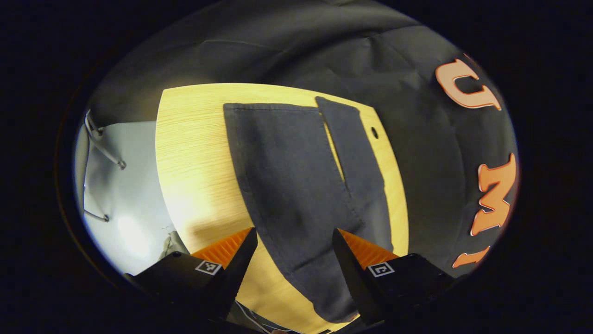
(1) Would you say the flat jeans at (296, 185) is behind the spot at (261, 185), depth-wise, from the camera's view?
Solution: Yes.
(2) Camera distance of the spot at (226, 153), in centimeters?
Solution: 19.6 centimeters.
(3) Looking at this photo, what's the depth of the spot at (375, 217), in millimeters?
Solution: 362 millimeters.
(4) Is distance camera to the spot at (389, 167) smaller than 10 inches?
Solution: No.
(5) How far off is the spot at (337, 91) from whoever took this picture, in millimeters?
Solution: 672 millimeters.
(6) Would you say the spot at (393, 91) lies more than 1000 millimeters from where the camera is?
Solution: No.
